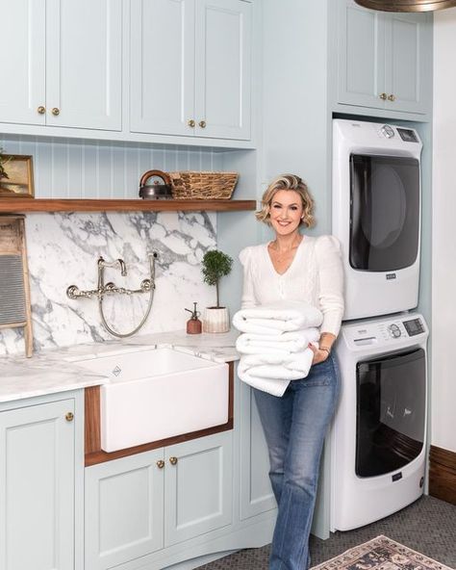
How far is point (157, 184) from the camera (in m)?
3.201
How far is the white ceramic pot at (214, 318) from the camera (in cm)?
349.2
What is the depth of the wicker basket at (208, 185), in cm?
324.8
